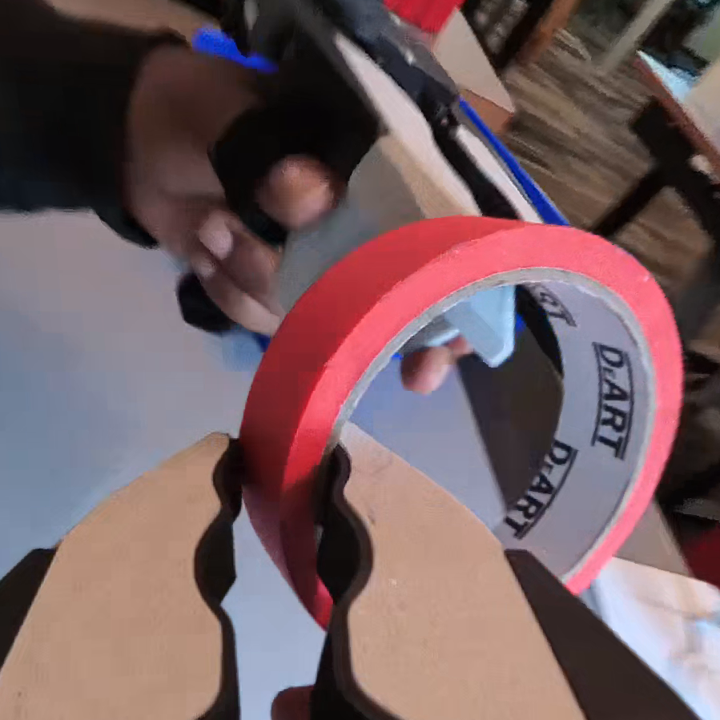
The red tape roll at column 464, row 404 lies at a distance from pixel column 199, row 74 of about 352 mm.
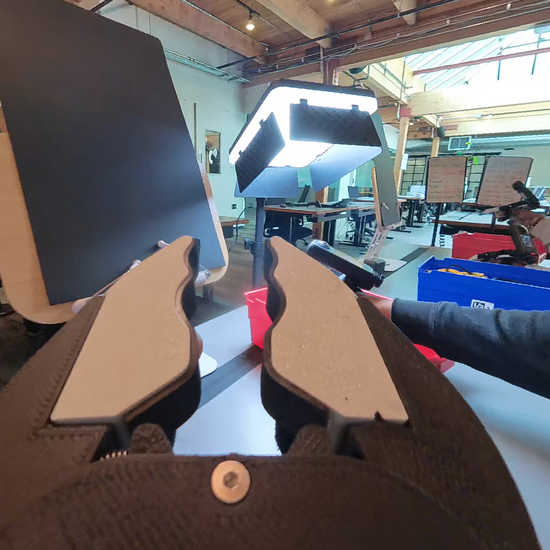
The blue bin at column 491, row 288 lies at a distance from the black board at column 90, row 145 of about 856 mm.
